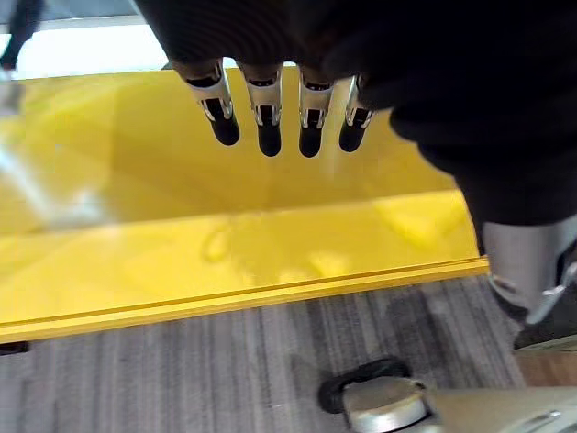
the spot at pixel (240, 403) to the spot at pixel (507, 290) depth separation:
0.397 m.
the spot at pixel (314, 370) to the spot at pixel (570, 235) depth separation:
0.444 m.
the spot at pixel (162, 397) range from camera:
0.490 m.
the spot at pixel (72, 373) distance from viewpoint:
0.499 m.
